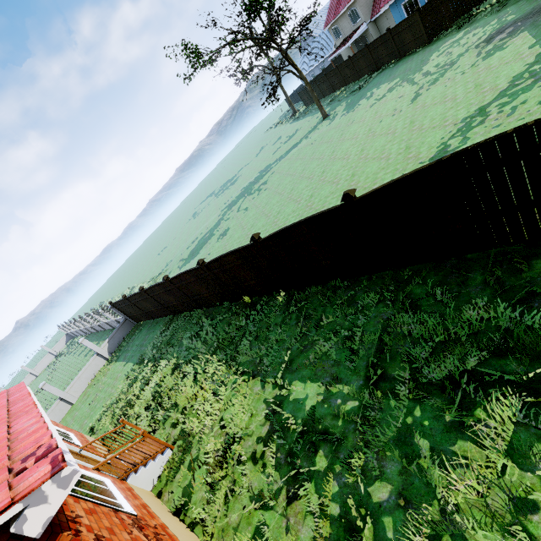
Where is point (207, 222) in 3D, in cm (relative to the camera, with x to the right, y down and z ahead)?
(-748, -567, 3212)

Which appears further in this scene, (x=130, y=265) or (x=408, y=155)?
(x=130, y=265)

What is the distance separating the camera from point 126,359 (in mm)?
16594

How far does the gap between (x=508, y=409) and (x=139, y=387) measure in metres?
13.1

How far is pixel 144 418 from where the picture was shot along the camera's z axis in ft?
33.4

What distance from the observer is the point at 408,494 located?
393cm

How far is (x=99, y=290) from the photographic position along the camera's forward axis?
71.4 metres

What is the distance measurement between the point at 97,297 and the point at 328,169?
63.3 metres

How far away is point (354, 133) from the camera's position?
690 inches

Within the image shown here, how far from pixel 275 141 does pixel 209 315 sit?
37.3 meters

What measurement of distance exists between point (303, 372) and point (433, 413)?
298 cm

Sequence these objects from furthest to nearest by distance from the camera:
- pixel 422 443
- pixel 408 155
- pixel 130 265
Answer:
1. pixel 130 265
2. pixel 408 155
3. pixel 422 443

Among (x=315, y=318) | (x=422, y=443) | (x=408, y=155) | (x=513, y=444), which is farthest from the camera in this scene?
(x=408, y=155)

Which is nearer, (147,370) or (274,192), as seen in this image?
(147,370)

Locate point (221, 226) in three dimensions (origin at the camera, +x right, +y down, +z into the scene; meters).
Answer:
(-4.45, -4.06, 24.77)

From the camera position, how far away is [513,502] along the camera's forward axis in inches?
128

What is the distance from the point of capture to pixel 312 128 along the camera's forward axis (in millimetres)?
29500

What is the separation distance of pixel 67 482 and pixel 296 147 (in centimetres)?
2903

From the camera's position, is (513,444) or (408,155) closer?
(513,444)

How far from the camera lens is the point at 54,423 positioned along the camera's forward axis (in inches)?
401

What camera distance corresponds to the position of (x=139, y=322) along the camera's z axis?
20516mm

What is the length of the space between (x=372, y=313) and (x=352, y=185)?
7.61 meters

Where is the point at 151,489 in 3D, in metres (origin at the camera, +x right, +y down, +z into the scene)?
(-3.25, 5.99, 7.41)
